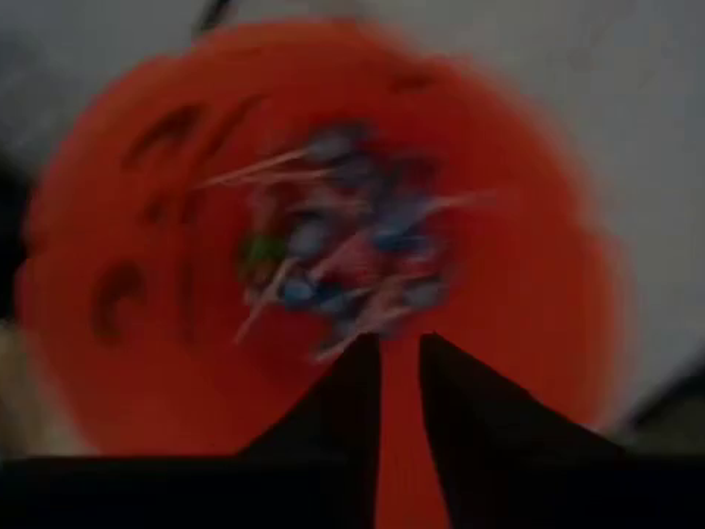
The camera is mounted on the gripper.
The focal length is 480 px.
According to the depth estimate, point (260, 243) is 9.6 inches from the camera.
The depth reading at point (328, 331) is 10.1 inches.
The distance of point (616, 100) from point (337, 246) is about 6.5 inches.
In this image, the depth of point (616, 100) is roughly 9.8 inches.
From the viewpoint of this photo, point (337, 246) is 9.6 inches away.
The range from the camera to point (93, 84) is 9.9 inches.
